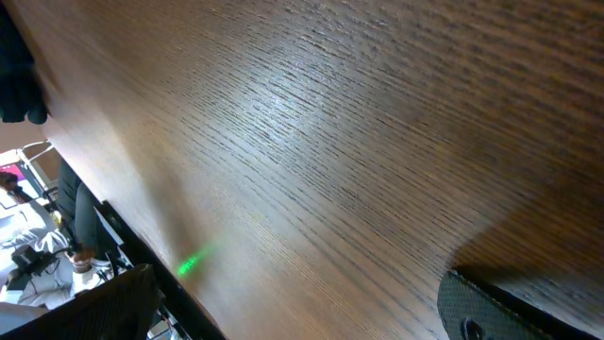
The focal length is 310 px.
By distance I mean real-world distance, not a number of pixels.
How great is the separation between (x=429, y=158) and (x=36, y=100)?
0.602 metres

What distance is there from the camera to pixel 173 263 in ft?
1.264

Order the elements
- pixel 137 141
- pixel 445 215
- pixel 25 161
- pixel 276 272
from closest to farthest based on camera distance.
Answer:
pixel 445 215 → pixel 276 272 → pixel 137 141 → pixel 25 161

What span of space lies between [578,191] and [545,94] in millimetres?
22

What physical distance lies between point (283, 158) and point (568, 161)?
0.297 ft

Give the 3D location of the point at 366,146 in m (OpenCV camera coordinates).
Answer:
(0.021, -0.007, 0.096)

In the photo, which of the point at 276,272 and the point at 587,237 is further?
the point at 276,272

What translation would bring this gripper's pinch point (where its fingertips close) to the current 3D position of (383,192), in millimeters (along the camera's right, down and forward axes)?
(28, -27, 5)

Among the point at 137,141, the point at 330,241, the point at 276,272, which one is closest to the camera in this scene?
the point at 330,241

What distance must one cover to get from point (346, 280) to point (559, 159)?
0.317 feet

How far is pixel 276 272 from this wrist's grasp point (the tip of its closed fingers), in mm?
95

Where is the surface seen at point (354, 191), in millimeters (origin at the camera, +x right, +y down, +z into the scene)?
(20, 8, 109)

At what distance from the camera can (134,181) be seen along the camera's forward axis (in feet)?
1.053

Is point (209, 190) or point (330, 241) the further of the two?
point (209, 190)

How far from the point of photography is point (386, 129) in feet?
0.292

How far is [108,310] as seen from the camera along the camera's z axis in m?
0.071

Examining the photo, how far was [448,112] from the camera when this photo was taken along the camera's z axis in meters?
0.075

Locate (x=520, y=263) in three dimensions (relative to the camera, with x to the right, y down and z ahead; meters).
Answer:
(0.058, 0.025, 0.080)

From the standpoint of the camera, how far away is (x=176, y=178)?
0.226 m

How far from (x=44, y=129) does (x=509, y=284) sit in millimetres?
825

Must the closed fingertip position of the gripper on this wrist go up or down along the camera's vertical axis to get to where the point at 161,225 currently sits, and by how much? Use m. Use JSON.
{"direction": "down", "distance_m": 0.025}

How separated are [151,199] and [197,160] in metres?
0.154

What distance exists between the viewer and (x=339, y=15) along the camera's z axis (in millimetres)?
83

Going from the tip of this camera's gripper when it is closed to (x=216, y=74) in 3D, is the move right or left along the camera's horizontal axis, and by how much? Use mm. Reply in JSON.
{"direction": "left", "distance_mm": 36}

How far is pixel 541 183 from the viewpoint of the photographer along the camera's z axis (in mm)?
68

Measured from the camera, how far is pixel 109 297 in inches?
2.81

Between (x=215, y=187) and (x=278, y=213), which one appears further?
(x=215, y=187)
